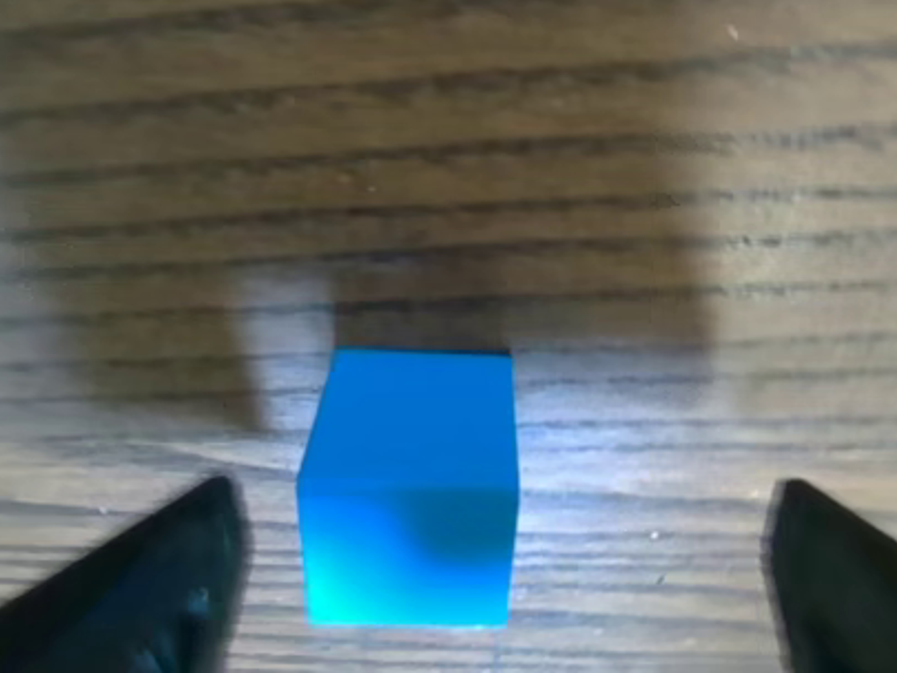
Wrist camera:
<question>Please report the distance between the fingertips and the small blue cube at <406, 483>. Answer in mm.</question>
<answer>20 mm</answer>
